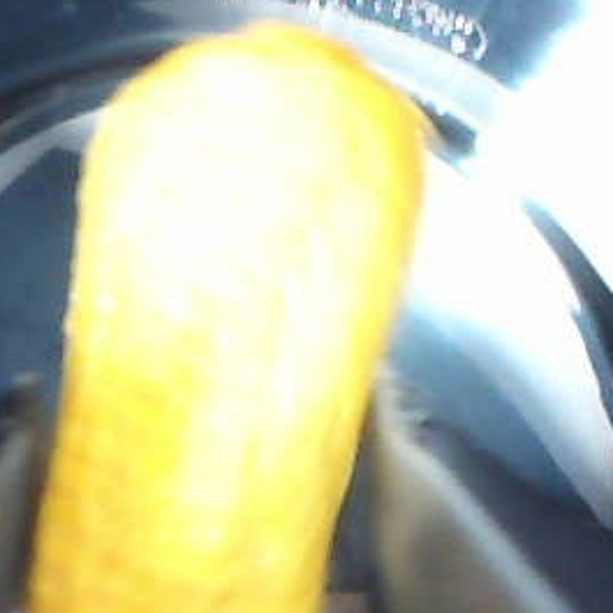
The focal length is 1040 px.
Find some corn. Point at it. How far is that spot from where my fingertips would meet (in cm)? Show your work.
Where the fingertips would meet: pixel (209, 406), depth ≈ 13.4 cm
Corn: pixel (227, 394), depth ≈ 10.7 cm
Ahead = object depth - fingertip depth = 10.7 - 13.4 = -2.7 cm
Right of the fingertips ≈ 0.2 cm
Down from the fingertips ≈ -0.6 cm
Total distance = √(ahead² + right² + down²) = √((-2.7)² + 0.2² + (-0.6)²) = 2.8 cm
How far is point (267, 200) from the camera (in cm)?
11.1
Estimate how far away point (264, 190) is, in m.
0.11
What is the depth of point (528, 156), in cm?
15.4
